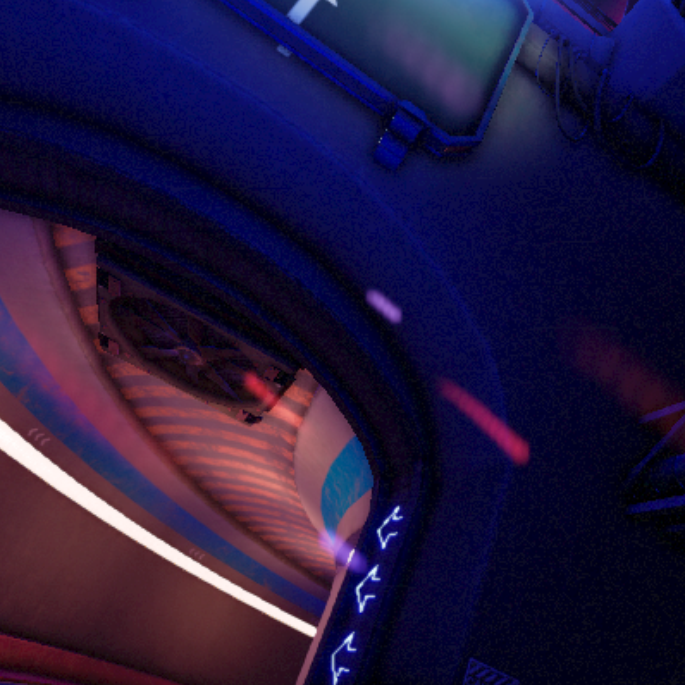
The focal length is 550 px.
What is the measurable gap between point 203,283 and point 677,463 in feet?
35.2

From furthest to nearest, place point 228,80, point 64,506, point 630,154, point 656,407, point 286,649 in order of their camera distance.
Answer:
point 286,649, point 64,506, point 630,154, point 656,407, point 228,80

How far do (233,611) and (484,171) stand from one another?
37.5 meters

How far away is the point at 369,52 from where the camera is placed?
1062cm

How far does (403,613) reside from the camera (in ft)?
30.5

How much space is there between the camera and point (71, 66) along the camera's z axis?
10548mm

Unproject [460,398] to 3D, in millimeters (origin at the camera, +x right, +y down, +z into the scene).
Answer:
(2302, 1125, 10521)

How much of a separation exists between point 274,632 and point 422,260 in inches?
1582

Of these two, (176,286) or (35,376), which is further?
(35,376)

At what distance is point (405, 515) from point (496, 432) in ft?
9.29

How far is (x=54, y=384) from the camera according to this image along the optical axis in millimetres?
21428

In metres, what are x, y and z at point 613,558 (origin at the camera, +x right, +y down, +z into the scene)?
(4.65, 3.70, 8.82)

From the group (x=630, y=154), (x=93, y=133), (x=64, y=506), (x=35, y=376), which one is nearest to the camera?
(x=93, y=133)

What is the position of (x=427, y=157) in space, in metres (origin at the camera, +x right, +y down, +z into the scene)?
(1.67, -3.48, 11.08)

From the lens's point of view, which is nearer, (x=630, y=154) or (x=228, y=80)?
(x=228, y=80)

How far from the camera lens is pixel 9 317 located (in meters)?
17.6

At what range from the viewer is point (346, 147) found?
1037 cm

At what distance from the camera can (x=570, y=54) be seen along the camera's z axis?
13450mm

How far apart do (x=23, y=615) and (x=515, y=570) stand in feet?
86.8

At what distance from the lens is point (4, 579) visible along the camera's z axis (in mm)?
23961

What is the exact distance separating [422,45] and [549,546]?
31.3ft

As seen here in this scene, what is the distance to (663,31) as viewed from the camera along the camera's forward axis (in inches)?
604
